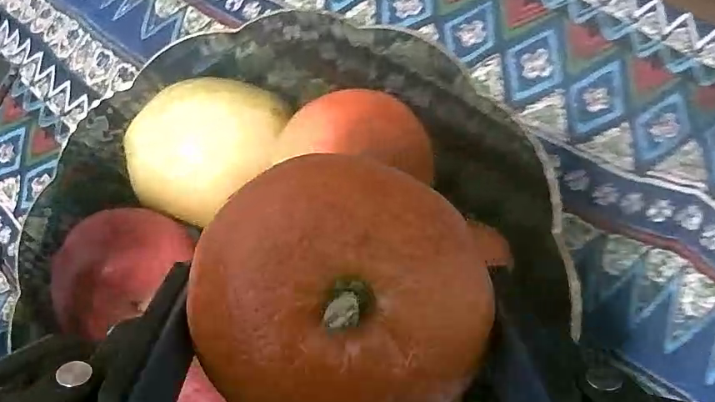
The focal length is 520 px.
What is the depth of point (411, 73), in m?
0.231
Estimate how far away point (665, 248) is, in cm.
16.8
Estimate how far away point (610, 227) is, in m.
0.190
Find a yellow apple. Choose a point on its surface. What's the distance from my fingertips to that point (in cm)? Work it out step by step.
Where the fingertips would meet: at (342, 287), depth ≈ 12.9 cm
Yellow apple: at (204, 135), depth ≈ 20.5 cm
Forward = object depth − fingertip depth = 20.5 − 12.9 = 7.6 cm
Right of the fingertips ≈ -5.6 cm
Down from the fingertips ≈ -4.1 cm
Total distance = √(forward² + right² + down²) = √(7.6² + (-5.6)² + (-4.1)²) = 10.3 cm
